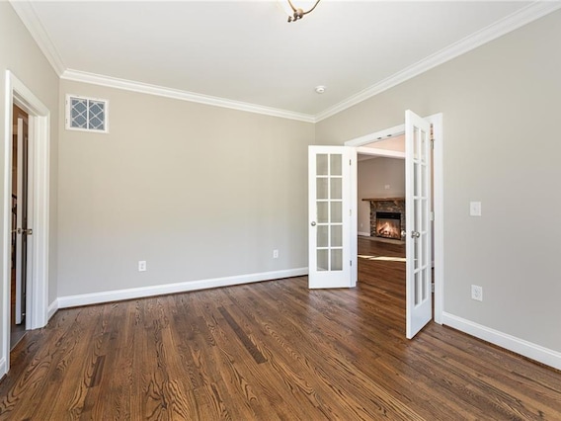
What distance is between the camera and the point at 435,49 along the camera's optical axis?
99.1 inches

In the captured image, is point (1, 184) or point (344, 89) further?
point (344, 89)

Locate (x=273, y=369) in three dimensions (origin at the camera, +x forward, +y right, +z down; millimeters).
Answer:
(1838, -59, 1146)

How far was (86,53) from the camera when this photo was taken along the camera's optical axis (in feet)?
7.94

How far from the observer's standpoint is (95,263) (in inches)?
113

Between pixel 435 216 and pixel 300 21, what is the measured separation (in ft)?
7.29

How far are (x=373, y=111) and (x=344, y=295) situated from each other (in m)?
2.43

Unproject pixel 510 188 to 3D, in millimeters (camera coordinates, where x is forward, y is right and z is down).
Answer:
(2182, 1874, -182)

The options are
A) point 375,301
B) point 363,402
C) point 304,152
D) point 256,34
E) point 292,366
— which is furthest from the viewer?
point 304,152

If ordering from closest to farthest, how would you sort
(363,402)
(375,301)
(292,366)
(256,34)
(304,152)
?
(363,402)
(292,366)
(256,34)
(375,301)
(304,152)

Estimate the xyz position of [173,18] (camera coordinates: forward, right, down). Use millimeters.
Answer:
(1991, -861, -1534)

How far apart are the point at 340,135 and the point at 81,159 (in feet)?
11.1

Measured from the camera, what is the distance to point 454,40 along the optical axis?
2378 mm

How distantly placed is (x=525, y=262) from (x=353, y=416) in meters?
1.83

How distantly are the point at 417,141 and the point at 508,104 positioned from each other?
683mm

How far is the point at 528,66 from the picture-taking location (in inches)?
81.6

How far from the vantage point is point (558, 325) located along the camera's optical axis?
195 centimetres

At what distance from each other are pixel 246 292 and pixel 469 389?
2.42 metres

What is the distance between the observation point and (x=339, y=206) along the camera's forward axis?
3.72 metres

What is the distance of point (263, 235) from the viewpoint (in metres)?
3.96

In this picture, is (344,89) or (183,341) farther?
(344,89)

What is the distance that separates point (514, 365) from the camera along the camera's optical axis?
1976 mm

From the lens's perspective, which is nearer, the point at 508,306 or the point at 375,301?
the point at 508,306
